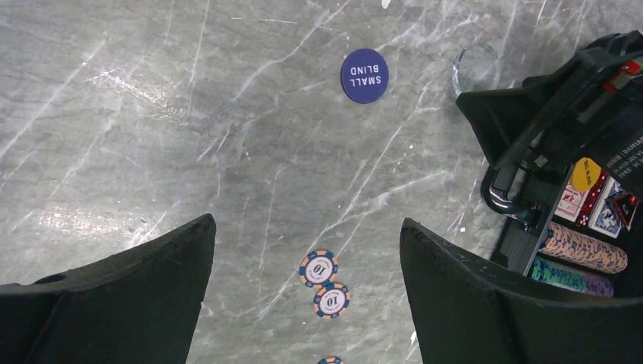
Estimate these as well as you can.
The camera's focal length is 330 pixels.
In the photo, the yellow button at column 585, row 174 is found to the right of the gripper.
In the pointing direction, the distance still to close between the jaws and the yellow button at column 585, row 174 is 17.9 centimetres.
